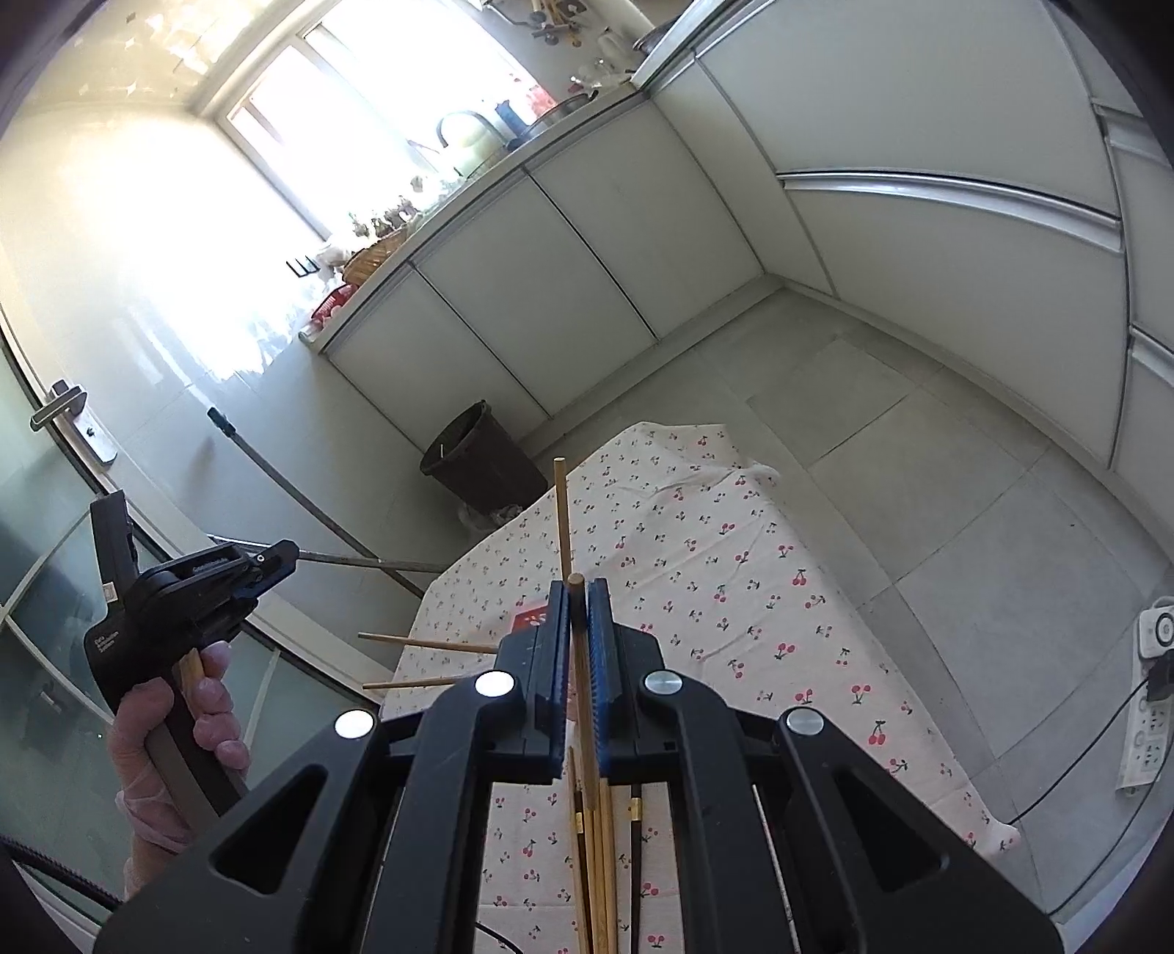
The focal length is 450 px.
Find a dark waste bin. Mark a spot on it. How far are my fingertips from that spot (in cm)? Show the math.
Where the fingertips would meet: at (583, 609), depth ~ 12.9 cm
Dark waste bin: at (475, 459), depth ~ 114.1 cm
Ahead = object depth - fingertip depth = 114.1 - 12.9 = 101.2 cm
Right of the fingertips ~ -26.8 cm
Down from the fingertips ~ -10.3 cm
Total distance = sqrt(ahead**2 + right**2 + down**2) = sqrt(101.2**2 + (-26.8)**2 + (-10.3)**2) = 105.2 cm
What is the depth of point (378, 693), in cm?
65.0
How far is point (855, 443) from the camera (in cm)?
70.8
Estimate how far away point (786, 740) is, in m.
0.06
